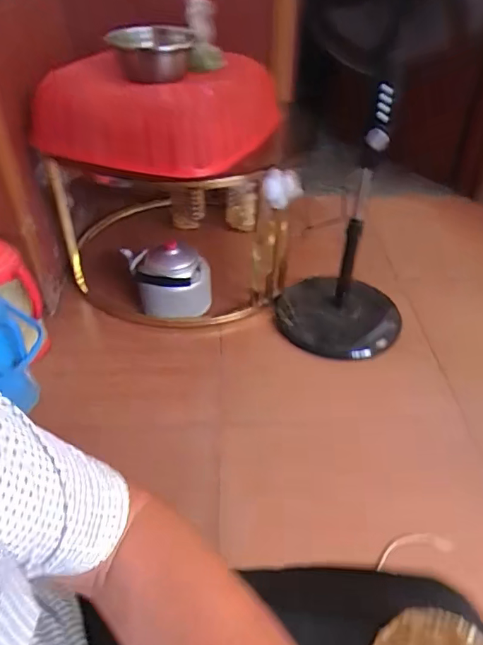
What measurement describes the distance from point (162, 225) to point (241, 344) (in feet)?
2.222

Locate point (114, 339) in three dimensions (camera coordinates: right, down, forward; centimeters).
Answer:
(-34.6, 4.7, 132.5)

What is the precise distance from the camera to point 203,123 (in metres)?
1.164

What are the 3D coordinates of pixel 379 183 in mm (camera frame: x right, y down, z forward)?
(624, -627, 2195)

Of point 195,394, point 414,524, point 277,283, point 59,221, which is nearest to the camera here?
point 414,524

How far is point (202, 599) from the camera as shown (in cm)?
29.9

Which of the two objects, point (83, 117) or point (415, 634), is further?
point (83, 117)

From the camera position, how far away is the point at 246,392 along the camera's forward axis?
1.174 metres

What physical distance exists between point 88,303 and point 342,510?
34.77 inches

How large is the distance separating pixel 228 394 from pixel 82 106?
29.14 inches

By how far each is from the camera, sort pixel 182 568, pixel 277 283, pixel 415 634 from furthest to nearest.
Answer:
1. pixel 277 283
2. pixel 415 634
3. pixel 182 568

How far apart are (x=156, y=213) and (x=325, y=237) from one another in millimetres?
596

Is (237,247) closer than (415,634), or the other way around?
(415,634)

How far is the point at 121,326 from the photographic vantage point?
1349 mm

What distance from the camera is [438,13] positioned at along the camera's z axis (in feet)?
2.793

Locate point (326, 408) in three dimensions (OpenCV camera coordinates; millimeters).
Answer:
(204, 206, 1167)

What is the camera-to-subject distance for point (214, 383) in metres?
1.215

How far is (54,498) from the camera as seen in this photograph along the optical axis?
30.1cm

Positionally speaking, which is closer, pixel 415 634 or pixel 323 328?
pixel 415 634

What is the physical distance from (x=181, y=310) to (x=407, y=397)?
2.168 ft

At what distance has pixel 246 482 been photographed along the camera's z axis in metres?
1.047

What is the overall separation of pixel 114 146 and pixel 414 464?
1.023 meters

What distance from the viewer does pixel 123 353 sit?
1.298 m
